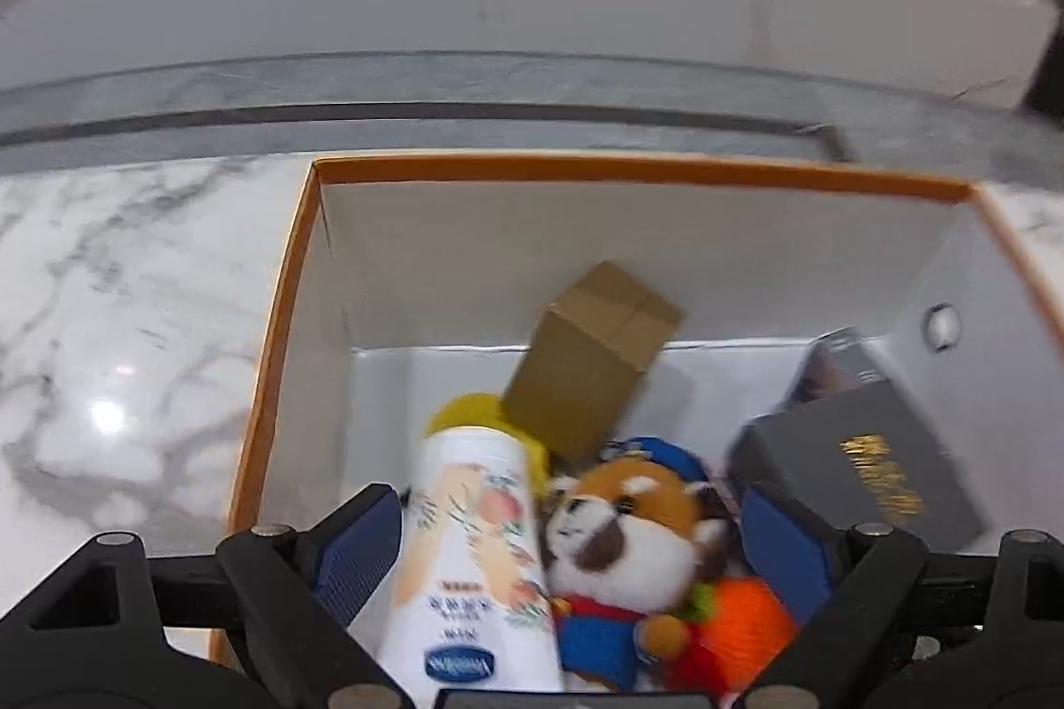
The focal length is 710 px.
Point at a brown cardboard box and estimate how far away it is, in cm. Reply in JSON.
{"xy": [595, 347], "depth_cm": 26.4}
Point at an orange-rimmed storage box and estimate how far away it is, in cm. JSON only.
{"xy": [762, 172], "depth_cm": 28.1}
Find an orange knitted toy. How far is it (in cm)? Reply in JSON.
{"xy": [738, 628], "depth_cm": 23.2}
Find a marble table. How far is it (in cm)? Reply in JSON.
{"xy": [49, 301], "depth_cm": 33.9}
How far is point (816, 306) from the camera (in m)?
0.35
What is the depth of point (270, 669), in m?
0.07
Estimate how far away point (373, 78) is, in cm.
128.0
